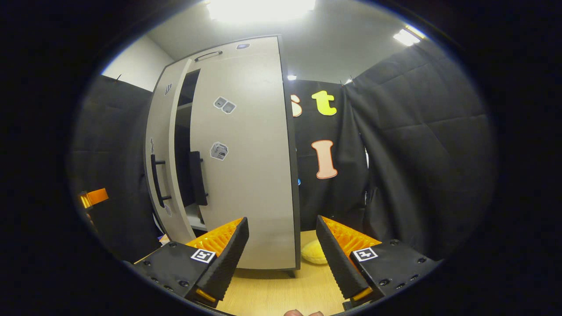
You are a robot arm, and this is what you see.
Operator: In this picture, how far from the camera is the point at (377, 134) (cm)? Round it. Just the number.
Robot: 76
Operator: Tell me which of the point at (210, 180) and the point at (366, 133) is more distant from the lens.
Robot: point at (366, 133)
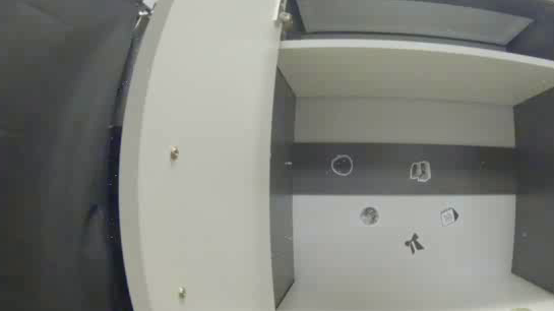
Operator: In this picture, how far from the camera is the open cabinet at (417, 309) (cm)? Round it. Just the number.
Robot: 43
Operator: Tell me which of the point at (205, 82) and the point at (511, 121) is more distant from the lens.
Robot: point at (511, 121)
